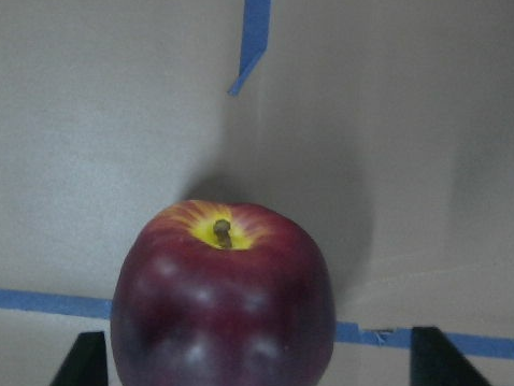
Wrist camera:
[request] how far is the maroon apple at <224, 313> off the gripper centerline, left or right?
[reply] left 0.010 m
